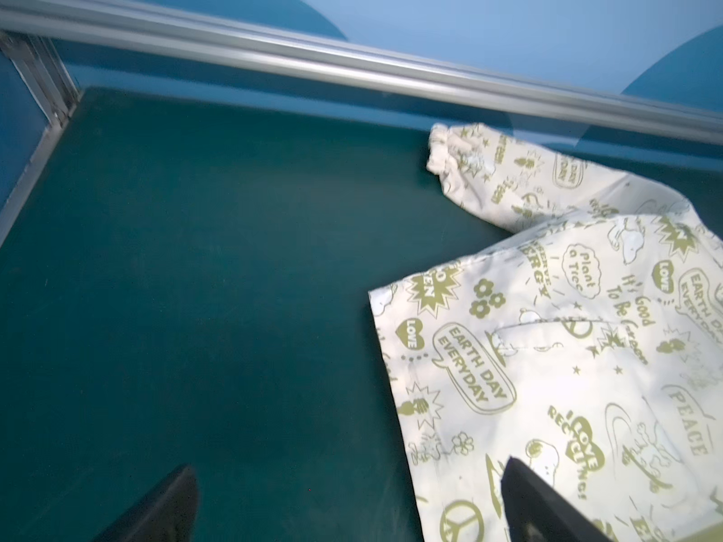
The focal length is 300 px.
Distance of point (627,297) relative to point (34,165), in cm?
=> about 57.0 cm
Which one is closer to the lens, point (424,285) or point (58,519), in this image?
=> point (58,519)
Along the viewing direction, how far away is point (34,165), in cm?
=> about 29.2 cm
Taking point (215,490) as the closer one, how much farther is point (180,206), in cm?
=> about 11.9 cm
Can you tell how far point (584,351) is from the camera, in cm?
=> about 24.6 cm
